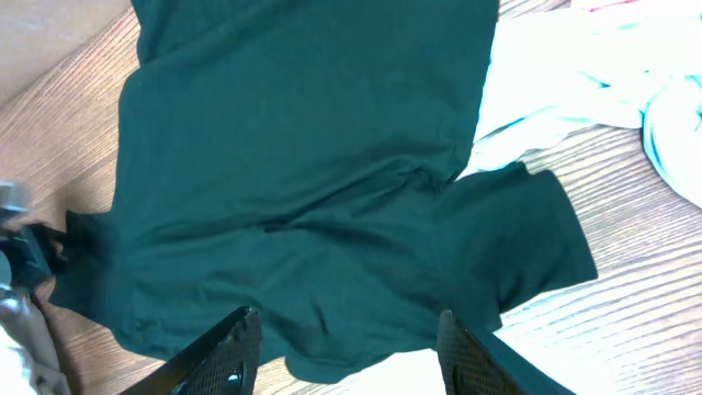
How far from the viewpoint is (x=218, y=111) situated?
43.6 centimetres

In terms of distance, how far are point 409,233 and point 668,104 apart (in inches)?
9.90

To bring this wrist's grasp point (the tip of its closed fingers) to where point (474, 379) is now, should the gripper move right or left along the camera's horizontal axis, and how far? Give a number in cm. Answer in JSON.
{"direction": "right", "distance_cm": 2.6}

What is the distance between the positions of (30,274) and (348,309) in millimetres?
376

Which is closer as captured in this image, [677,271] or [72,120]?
[677,271]

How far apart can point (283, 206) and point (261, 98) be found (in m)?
0.13

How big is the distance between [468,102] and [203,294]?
38.7 cm

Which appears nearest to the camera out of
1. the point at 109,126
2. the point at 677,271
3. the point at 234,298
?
the point at 677,271

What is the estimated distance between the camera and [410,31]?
0.36 m

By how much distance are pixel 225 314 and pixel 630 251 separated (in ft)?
1.46

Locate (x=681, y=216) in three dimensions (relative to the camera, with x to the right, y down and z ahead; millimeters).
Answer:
(306, 19, 323)

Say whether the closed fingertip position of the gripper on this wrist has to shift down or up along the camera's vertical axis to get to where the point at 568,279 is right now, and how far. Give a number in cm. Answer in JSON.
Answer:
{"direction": "down", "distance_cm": 4.5}

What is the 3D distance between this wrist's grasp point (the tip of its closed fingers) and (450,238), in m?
0.28

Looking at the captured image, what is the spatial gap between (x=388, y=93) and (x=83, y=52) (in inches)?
17.96

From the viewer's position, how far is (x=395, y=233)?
1.235 feet

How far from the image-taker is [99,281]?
1.640 feet

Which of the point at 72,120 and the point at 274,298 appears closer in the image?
the point at 274,298

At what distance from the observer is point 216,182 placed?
440 millimetres

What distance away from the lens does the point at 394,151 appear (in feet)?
1.22

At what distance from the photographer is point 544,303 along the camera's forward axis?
0.36 metres

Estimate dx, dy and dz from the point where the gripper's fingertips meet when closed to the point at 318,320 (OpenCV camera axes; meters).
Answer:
(-0.032, 0.105, 0.304)

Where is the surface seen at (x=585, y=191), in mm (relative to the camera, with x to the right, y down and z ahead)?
(231, -4, 343)

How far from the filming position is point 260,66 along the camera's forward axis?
1.366 ft

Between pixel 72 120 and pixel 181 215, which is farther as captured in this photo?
pixel 72 120

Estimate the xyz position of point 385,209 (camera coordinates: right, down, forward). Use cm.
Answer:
(4.0, 1.4, 37.5)

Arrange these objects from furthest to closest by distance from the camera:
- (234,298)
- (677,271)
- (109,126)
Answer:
1. (109,126)
2. (234,298)
3. (677,271)

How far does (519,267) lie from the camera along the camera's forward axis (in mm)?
350
